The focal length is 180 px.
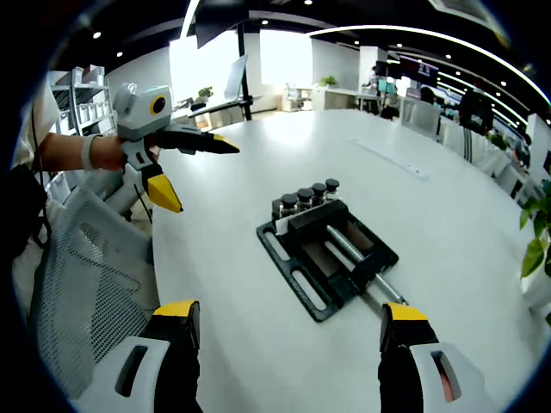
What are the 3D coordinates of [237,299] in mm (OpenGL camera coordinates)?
(-53, -91, -185)

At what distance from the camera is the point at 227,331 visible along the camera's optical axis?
157mm

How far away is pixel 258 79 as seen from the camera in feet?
12.135

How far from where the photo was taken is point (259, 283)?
7.90 inches

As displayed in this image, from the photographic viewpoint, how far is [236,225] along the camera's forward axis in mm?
270

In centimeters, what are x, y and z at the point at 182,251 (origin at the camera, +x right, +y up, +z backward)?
(-14.9, -4.8, -23.4)

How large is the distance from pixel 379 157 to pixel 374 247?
35.5 centimetres

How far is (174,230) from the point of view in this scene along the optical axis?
26.7 cm

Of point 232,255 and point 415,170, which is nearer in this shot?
point 232,255

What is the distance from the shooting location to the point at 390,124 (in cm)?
79.7

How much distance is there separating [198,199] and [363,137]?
575 mm

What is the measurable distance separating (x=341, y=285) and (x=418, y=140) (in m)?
0.836

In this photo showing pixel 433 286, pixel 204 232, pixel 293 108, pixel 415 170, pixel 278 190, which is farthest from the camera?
pixel 293 108

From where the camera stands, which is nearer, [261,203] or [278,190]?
[261,203]

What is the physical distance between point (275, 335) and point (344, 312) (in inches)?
3.00

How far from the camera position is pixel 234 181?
1.199 feet

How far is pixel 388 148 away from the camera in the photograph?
0.499 metres

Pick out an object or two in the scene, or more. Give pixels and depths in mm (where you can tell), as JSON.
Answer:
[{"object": "mesh chair", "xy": [95, 275]}, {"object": "vials", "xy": [306, 196], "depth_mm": 214}, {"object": "vise", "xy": [331, 254], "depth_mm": 198}]
